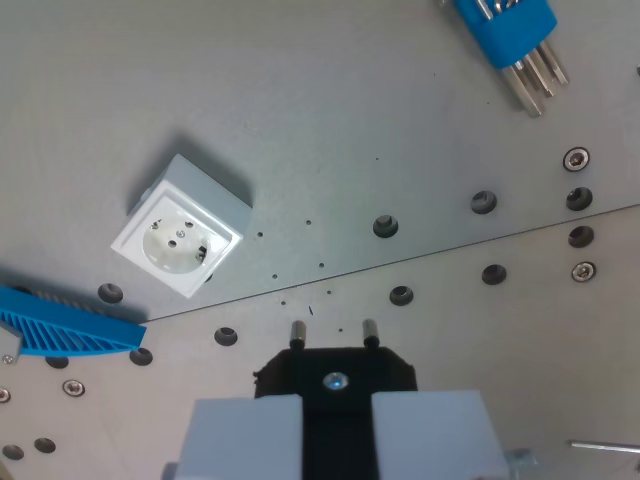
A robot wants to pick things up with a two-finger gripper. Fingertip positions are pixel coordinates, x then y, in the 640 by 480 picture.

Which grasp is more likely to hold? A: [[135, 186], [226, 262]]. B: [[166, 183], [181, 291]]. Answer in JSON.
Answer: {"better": "A", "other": "finger_hits_object"}

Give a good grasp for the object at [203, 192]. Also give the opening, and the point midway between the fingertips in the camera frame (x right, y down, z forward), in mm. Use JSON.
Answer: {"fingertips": [[131, 185], [234, 259]], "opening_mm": 82, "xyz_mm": [-91, -14, 407]}

